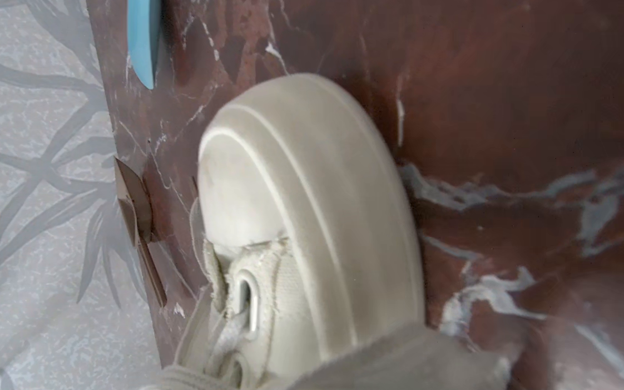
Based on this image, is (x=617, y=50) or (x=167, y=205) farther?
(x=167, y=205)

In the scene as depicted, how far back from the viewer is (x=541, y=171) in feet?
0.333

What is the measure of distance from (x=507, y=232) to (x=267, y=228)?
0.065m

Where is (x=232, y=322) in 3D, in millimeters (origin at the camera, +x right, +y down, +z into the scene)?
(-29, 42, 127)

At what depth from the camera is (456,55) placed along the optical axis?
113 millimetres

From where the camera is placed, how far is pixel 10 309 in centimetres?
53.7

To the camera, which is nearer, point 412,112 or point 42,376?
point 412,112

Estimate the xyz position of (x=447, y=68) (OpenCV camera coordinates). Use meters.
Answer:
(0.036, -0.032, 0.116)

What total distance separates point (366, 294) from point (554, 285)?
0.150 ft

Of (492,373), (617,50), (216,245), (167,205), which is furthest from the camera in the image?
(167,205)

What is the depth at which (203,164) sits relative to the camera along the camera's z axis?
0.138m

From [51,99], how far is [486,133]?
690 millimetres

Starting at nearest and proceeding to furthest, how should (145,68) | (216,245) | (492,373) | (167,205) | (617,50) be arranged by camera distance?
(617,50), (492,373), (216,245), (145,68), (167,205)

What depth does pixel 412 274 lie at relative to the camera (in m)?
0.128

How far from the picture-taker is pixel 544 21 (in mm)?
97

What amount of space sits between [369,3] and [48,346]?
71.1 cm

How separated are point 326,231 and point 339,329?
0.028 metres

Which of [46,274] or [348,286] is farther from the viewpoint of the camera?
[46,274]

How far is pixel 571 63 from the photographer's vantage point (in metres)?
0.094

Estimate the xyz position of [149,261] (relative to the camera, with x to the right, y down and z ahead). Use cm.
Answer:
(-20.2, 7.7, 43.4)

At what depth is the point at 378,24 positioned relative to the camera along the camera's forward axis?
0.435 ft

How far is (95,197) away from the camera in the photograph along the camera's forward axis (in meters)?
0.618

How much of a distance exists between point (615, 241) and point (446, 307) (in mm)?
49
